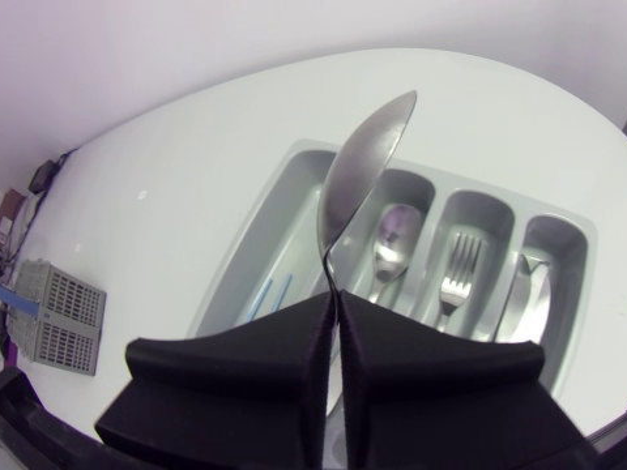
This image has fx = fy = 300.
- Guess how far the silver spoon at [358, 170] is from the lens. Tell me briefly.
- About 8.8 centimeters.
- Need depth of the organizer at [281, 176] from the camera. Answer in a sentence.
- The depth is 27.5 centimeters.
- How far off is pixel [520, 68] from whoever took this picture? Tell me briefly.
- 38.0 centimeters, roughly.
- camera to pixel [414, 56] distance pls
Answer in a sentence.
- Pixel [414, 56] sits about 37.2 centimeters away.
